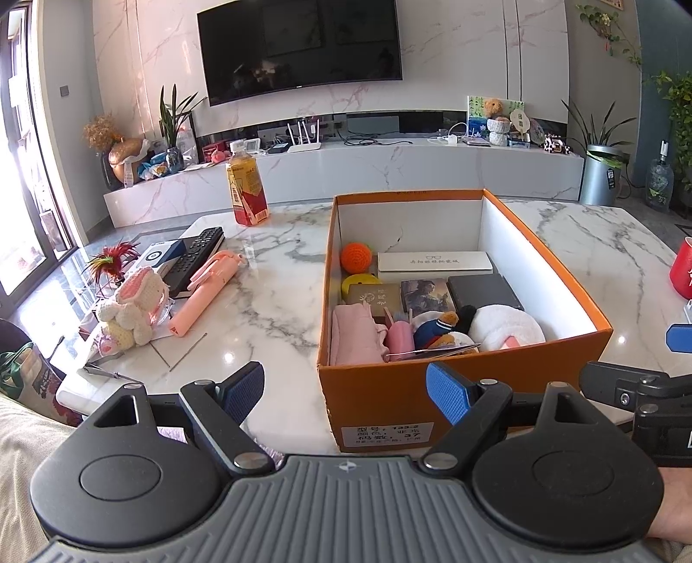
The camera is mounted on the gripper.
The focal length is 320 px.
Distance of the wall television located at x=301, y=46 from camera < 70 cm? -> No
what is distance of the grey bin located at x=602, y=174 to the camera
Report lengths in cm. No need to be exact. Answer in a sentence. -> The distance between the lens and the grey bin located at x=602, y=174 is 138 cm.
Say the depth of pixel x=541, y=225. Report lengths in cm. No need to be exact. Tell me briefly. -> From the lens, pixel x=541, y=225 is about 57 cm away.
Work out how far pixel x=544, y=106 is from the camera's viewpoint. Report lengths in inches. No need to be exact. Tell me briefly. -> The camera is separated from pixel x=544, y=106 by 64 in.
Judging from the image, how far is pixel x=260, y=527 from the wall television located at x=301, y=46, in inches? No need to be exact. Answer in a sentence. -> The direct distance between pixel x=260, y=527 and the wall television located at x=301, y=46 works out to 83 in.
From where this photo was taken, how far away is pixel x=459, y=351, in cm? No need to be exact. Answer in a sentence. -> From the viewpoint of this photo, pixel x=459, y=351 is 24 cm away.
